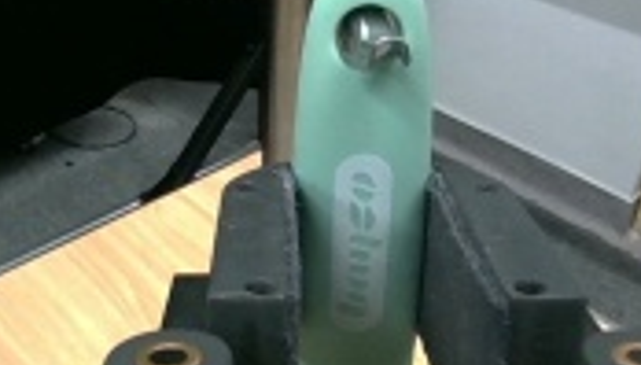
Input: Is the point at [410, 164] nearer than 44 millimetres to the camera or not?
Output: No
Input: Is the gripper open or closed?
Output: Closed around an object
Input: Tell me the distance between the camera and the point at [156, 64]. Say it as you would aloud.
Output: One thousand nine hundred eighty-one millimetres
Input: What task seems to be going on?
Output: The gripper seems to be grasping a light green tool by its handle.
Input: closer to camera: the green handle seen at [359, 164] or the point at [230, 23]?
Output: The green handle seen at [359, 164]
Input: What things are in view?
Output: A light green object with a metal piece in a hole near its top, black gripper jaws, a light wooden surface, and a grey floor.
